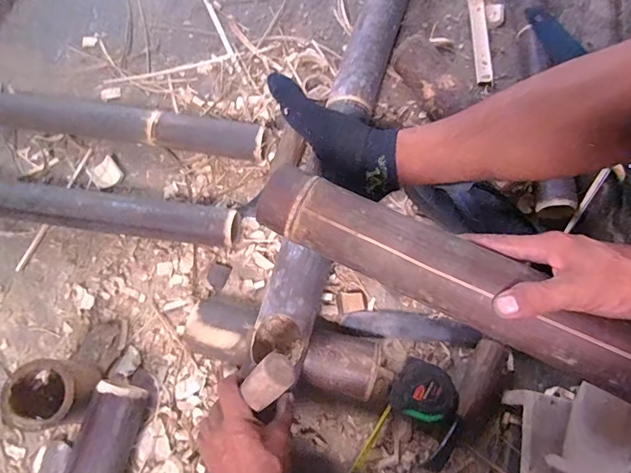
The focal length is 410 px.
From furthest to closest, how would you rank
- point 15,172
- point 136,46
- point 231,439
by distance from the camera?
point 136,46
point 15,172
point 231,439

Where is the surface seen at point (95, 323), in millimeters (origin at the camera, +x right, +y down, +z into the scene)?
(-351, 140, 636)

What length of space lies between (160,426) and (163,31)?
2.523 ft

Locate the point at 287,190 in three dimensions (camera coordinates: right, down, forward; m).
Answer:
(-0.027, -0.044, 0.387)

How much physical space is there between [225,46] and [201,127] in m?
0.242

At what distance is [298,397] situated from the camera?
1.915ft

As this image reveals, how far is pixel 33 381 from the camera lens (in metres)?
0.526

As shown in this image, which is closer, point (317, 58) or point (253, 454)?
point (253, 454)

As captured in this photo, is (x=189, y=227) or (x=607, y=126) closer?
(x=607, y=126)

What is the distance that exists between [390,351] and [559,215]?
0.337 m

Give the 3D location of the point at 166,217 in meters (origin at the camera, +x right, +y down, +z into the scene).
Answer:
(-0.233, -0.029, 0.629)

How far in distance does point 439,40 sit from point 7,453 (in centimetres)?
101.4

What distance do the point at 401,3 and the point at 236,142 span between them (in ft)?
1.363

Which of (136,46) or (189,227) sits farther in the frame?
(136,46)

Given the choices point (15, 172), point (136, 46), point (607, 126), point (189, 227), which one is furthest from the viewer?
point (136, 46)

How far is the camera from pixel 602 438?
1.287ft

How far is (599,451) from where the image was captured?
1.266ft

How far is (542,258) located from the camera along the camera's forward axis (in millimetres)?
344

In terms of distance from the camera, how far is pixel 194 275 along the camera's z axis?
2.168 ft

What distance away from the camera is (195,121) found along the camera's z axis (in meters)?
0.703

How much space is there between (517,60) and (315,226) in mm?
633

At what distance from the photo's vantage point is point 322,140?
55.3 cm

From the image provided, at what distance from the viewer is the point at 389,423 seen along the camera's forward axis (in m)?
0.585
